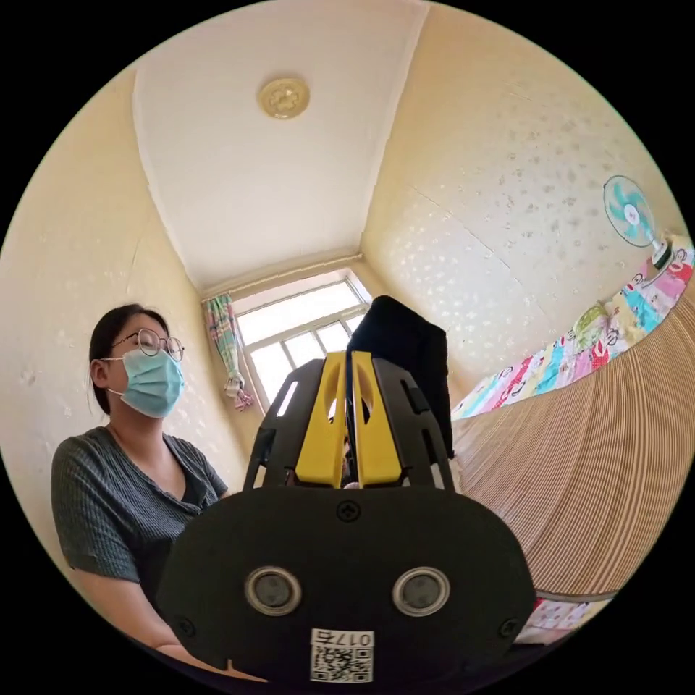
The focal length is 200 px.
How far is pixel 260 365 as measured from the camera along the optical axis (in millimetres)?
2170

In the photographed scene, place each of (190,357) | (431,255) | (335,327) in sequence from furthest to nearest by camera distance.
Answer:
(335,327) > (431,255) > (190,357)

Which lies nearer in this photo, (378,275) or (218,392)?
(218,392)

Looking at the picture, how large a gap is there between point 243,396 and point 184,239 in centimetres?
177.4

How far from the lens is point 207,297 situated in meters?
2.07

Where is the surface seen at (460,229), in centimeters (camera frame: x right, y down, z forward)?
(98.7, -109.9, 143.5)

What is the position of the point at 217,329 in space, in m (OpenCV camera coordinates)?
(-1.373, -0.262, 1.871)

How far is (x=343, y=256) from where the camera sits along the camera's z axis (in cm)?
280.2

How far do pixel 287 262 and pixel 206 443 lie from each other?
7.555ft

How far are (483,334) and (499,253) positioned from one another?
740 mm

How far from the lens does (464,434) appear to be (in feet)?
3.19

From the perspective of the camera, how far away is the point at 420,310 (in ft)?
7.45

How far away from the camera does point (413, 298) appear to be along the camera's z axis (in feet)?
7.54

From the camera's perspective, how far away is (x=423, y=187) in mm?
1515

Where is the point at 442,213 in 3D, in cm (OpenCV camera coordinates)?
(87.7, -130.4, 150.0)

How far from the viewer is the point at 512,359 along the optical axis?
1.44m

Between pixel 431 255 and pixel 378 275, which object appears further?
pixel 378 275

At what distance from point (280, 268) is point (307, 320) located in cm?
80.1

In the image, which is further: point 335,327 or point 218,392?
point 335,327

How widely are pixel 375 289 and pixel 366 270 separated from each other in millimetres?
382

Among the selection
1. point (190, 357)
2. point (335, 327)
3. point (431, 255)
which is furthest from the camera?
point (335, 327)

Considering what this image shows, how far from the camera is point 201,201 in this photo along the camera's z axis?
132.3 centimetres

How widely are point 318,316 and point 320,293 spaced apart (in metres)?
0.42
